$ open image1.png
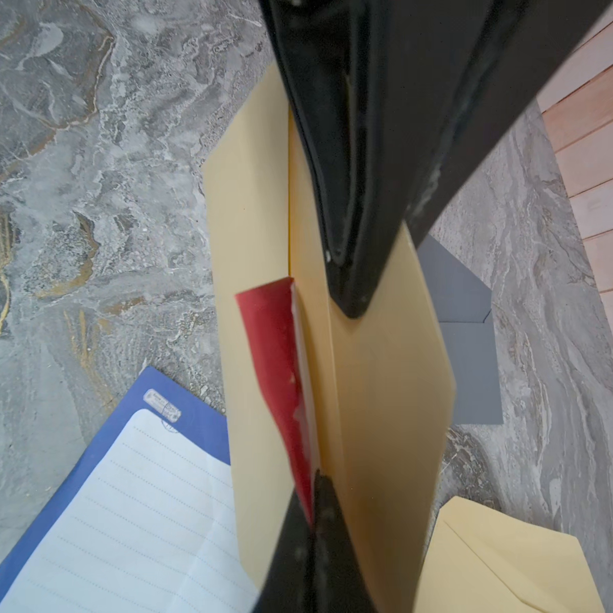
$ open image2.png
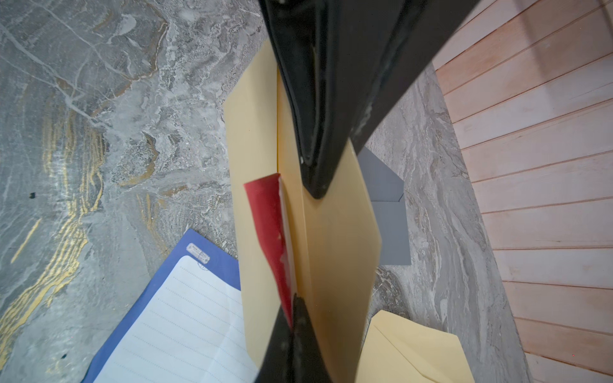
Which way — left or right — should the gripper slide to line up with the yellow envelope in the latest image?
right

